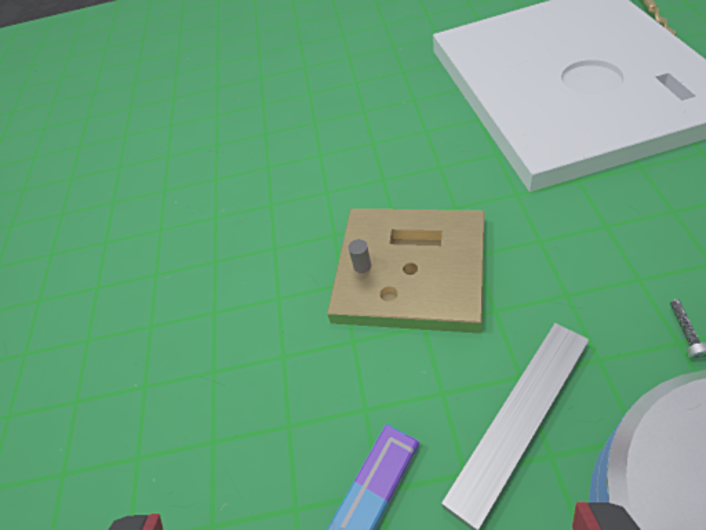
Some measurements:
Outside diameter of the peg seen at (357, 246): 8 millimetres
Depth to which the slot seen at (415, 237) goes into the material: 7 millimetres
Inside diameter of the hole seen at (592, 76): 32 millimetres
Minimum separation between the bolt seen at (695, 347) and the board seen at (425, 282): 74 millimetres
